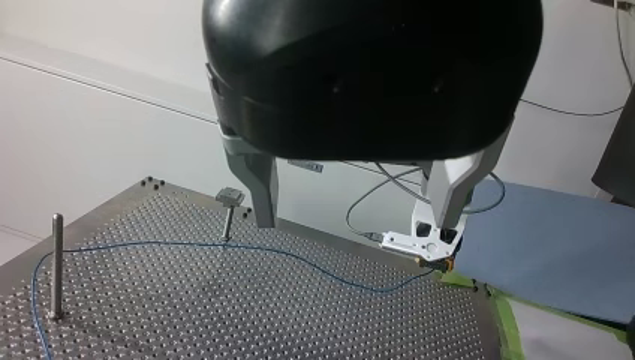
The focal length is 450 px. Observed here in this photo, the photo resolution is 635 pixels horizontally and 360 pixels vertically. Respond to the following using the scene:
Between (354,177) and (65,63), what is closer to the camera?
(354,177)

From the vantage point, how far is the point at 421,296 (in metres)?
0.909

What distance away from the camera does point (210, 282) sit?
0.775 meters

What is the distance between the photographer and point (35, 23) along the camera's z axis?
1.725 metres

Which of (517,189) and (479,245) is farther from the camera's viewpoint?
(517,189)

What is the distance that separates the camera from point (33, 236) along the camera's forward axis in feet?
5.860

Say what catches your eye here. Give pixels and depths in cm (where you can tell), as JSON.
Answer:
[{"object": "upright post", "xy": [54, 263], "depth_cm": 58.7}, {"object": "blue cable", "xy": [300, 260]}]

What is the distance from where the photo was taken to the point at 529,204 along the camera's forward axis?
1.328 meters

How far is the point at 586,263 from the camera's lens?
115.0cm

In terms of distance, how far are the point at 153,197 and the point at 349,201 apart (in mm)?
682

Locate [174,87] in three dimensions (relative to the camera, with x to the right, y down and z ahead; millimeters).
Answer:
(-544, -390, 1674)

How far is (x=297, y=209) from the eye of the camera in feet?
5.059

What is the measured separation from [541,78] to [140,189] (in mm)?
1255

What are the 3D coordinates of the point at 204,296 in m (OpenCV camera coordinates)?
(-0.192, 0.165, 0.739)

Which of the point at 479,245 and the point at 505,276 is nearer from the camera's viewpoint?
the point at 505,276

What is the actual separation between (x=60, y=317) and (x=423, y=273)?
26.90 inches

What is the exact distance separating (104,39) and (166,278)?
1313mm

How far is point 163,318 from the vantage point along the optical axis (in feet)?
2.204
